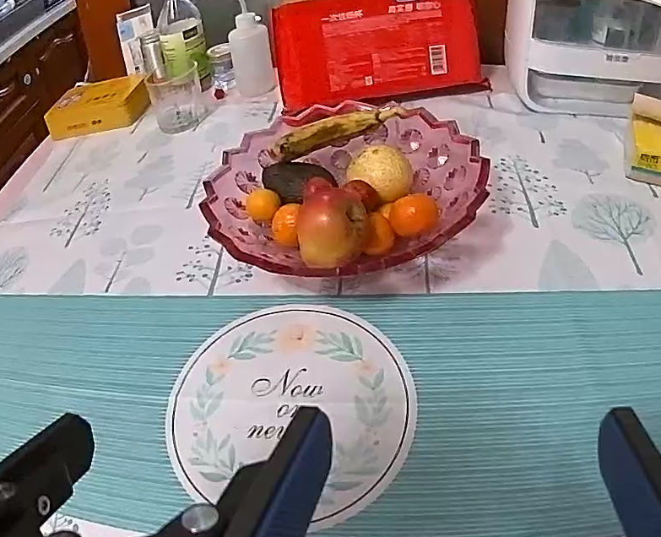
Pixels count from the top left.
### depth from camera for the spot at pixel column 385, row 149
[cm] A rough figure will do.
49 centimeters

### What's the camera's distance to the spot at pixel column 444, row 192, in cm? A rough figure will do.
50 centimeters

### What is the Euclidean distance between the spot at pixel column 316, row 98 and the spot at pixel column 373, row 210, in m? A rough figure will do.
0.26 meters

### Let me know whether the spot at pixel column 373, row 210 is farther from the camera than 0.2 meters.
yes

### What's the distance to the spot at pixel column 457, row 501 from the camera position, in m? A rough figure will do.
0.32 meters

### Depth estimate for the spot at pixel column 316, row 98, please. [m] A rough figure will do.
0.67 meters

